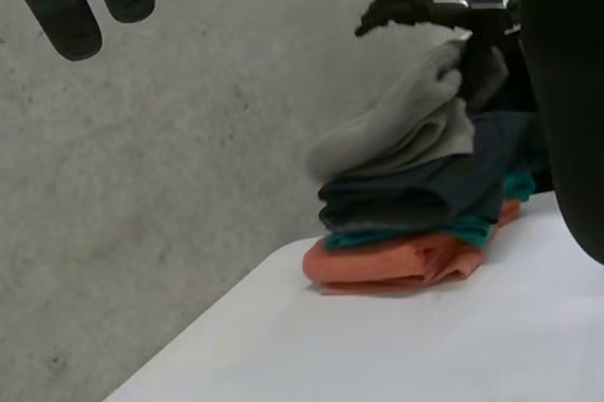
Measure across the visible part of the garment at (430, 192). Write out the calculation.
Actual size ≈ 22.3 cm
Edges: (343, 232), (523, 152)
Size in the image = √((523 − 343)² + (232 − 152)²) = 197 px
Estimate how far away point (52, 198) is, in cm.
69.2
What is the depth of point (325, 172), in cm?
65.1
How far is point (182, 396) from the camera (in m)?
0.609
